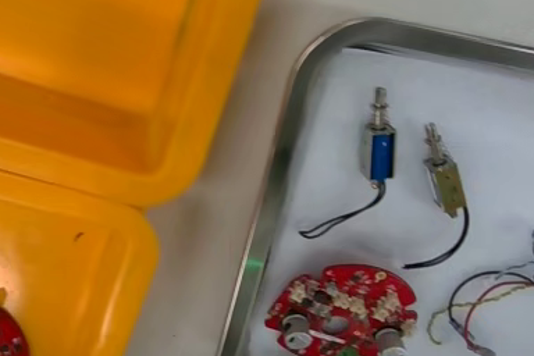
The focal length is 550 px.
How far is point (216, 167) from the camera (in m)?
0.32
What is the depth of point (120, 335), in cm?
27.6
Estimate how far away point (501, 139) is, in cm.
31.3
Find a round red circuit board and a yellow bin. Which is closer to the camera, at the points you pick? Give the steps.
Round red circuit board: pixel (326, 316), depth ≈ 34.5 cm
Yellow bin: pixel (21, 71), depth ≈ 28.8 cm
Comparison: 28.8 < 34.5
Answer: yellow bin
